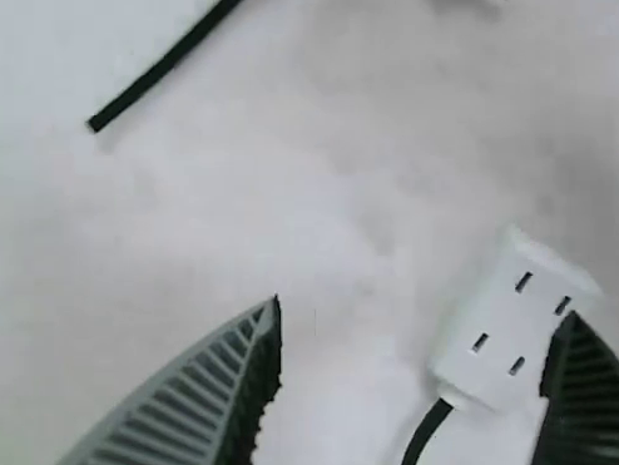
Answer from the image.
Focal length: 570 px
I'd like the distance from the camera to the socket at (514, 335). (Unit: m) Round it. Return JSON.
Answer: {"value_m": 0.17}
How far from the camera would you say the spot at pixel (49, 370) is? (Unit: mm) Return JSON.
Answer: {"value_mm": 202}
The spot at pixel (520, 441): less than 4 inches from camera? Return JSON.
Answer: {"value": false}
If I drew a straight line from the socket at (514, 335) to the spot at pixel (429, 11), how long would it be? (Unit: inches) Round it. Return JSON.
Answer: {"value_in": 4}
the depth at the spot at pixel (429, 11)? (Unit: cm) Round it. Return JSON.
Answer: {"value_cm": 15}
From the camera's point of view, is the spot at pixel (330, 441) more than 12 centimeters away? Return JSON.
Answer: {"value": true}
